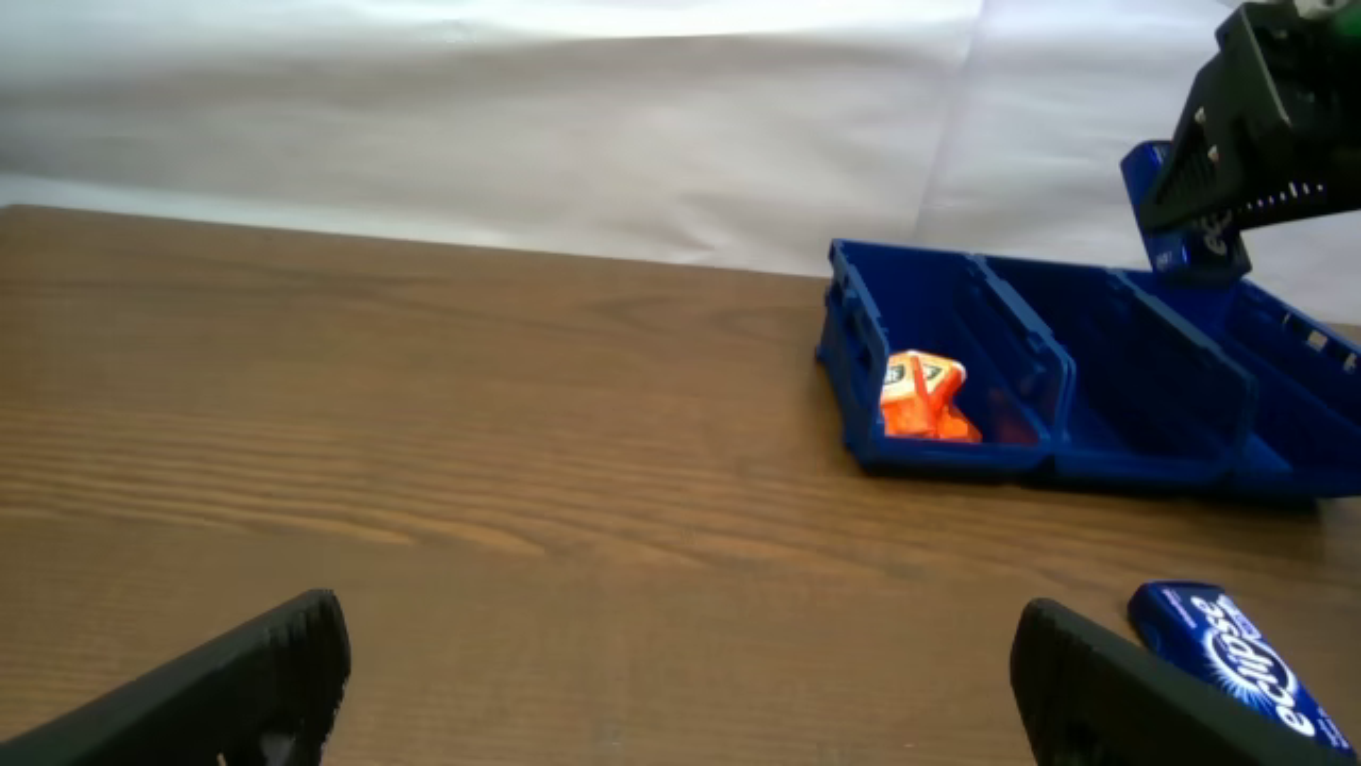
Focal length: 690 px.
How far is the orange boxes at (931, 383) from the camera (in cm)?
40.7
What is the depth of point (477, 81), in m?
0.538
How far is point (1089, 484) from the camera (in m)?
0.385
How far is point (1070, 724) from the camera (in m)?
0.077
